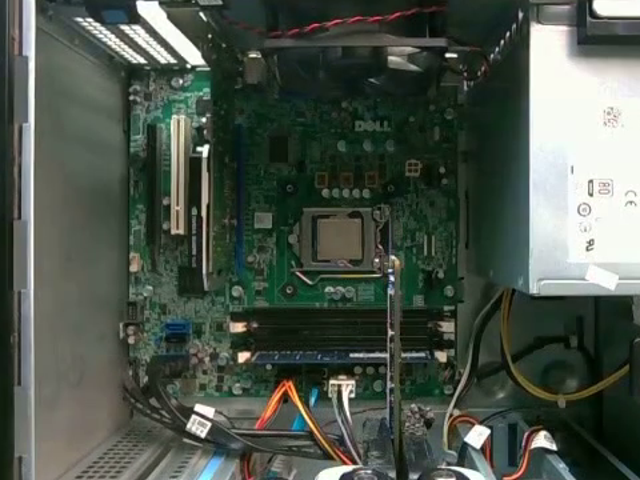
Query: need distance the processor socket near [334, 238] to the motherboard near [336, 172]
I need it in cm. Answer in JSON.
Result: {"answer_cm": 4.8}
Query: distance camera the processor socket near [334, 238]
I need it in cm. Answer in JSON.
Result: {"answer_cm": 38.8}
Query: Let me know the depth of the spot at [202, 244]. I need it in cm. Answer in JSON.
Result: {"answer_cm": 32.7}
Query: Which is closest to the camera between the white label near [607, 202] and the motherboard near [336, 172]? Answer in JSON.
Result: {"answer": "white label"}
